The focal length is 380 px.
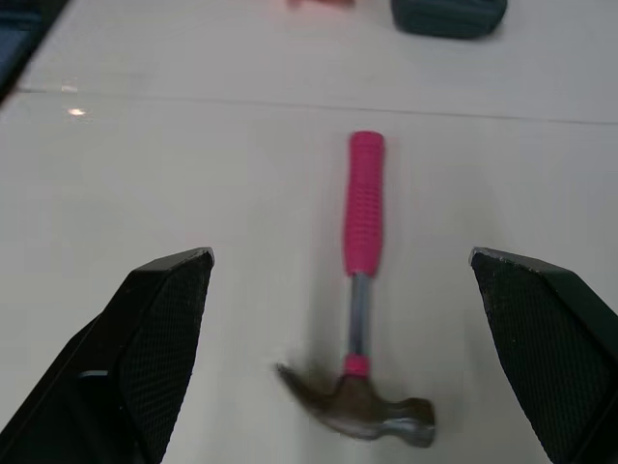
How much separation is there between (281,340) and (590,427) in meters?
0.142

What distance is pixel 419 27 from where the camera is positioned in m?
0.327

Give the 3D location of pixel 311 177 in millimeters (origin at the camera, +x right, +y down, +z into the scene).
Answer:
(1, -35, 246)

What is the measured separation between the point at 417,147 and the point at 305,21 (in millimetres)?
170

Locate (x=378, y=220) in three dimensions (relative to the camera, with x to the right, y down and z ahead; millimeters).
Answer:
(39, -6, 221)

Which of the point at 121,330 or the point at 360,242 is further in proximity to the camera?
the point at 360,242

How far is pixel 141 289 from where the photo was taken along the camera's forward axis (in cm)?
7.0

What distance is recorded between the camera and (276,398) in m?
0.172

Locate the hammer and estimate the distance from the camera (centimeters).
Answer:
[365, 252], 21.1 centimeters

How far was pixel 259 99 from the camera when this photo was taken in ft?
0.939

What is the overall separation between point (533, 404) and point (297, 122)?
0.768ft

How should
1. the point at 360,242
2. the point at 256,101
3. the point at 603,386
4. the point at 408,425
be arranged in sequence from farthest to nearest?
1. the point at 256,101
2. the point at 360,242
3. the point at 408,425
4. the point at 603,386

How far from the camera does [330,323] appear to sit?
19.5cm

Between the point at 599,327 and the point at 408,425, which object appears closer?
the point at 599,327

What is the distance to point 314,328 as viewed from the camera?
0.194 meters

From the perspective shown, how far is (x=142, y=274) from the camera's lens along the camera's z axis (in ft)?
0.243

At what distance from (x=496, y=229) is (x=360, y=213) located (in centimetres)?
8.3

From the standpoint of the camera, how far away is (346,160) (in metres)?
0.254
